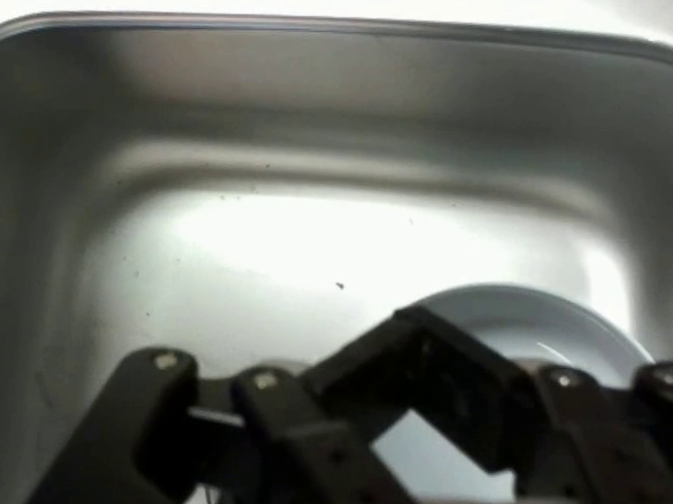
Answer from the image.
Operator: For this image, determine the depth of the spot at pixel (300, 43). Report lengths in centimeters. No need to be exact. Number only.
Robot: 34
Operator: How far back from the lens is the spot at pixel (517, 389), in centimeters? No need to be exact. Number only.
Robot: 14
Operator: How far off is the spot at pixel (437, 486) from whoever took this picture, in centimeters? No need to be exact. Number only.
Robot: 43
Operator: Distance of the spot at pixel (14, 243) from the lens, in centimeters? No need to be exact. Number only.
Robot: 44
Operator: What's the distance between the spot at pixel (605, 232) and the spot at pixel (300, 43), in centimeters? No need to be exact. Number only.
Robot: 22
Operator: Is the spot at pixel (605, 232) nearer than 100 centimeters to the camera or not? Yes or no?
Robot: yes
